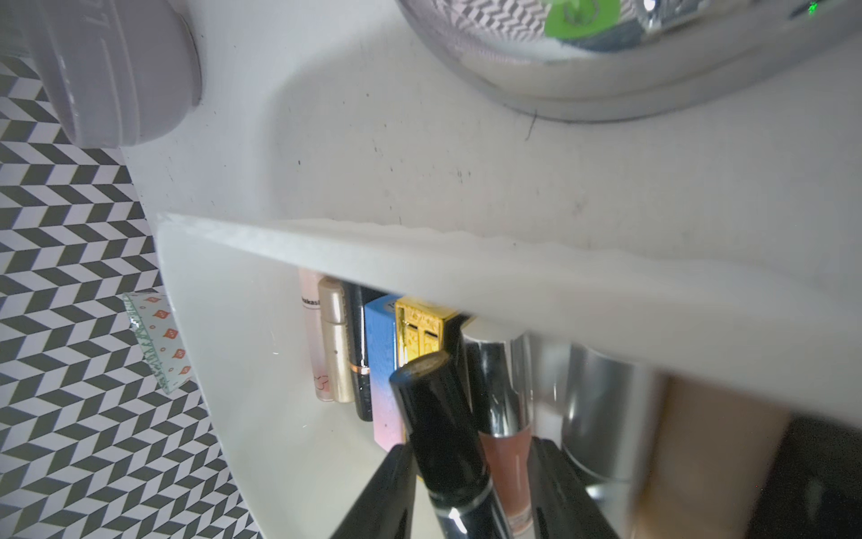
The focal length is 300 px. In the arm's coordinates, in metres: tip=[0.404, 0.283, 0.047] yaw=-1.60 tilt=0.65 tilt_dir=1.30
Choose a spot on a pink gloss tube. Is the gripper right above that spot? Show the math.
Pink gloss tube: at (505, 467)
Going straight down, the gripper lands at: (468, 455)
Offset right in the image ≈ 0.009 m
Offset up in the image ≈ -0.005 m
Image right, in the arm's axes = (cos(yaw), sin(yaw)) = (cos(-1.60), sin(-1.60)) = (-0.029, -1.000)
Image up, in the arm's axes = (-sin(yaw), cos(yaw)) = (1.000, -0.029)
Move = offset right · image right + offset up · image up = 0.009 · (-0.029, -1.000) + (-0.005) · (1.000, -0.029) = (-0.005, -0.009) m
Goal = tip + move = (0.404, 0.283) + (-0.005, -0.009) = (0.399, 0.274) m
Distance to move = √((-0.005)² + (-0.009)²) = 0.010 m
Lined up (within 0.02 m)? 0.010 < 0.02, so yes
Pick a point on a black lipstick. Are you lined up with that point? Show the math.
Black lipstick: at (443, 420)
Going straight down, the gripper lands at: (468, 455)
Offset right in the image ≈ -0.005 m
Offset up in the image ≈ 0.015 m
Image right, in the arm's axes = (cos(yaw), sin(yaw)) = (cos(-1.60), sin(-1.60)) = (-0.029, -1.000)
Image up, in the arm's axes = (-sin(yaw), cos(yaw)) = (1.000, -0.029)
Move = offset right · image right + offset up · image up = -0.005 · (-0.029, -1.000) + 0.015 · (1.000, -0.029) = (0.015, 0.005) m
Goal = tip + move = (0.404, 0.283) + (0.015, 0.005) = (0.419, 0.288) m
Distance to move = √(0.015² + 0.005²) = 0.016 m
Lined up (within 0.02 m)? 0.016 < 0.02, so yes
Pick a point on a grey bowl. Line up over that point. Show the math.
Grey bowl: at (116, 69)
Going straight down, the gripper lands at: (468, 455)
Offset right in the image ≈ -0.219 m
Offset up in the image ≈ 0.129 m
Image right, in the arm's axes = (cos(yaw), sin(yaw)) = (cos(-1.60), sin(-1.60)) = (-0.029, -1.000)
Image up, in the arm's axes = (-sin(yaw), cos(yaw)) = (1.000, -0.029)
Move = offset right · image right + offset up · image up = -0.219 · (-0.029, -1.000) + 0.129 · (1.000, -0.029) = (0.135, 0.215) m
Goal = tip + move = (0.404, 0.283) + (0.135, 0.215) = (0.539, 0.498) m
Distance to move = √(0.135² + 0.215²) = 0.254 m
Lined up to begin with (within 0.02 m)? 0.254 ≥ 0.02, so no
